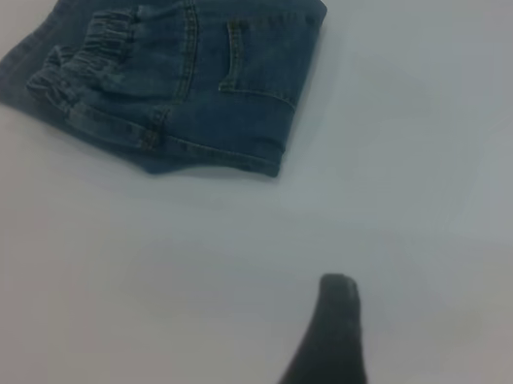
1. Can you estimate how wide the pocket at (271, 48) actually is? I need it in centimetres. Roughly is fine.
8
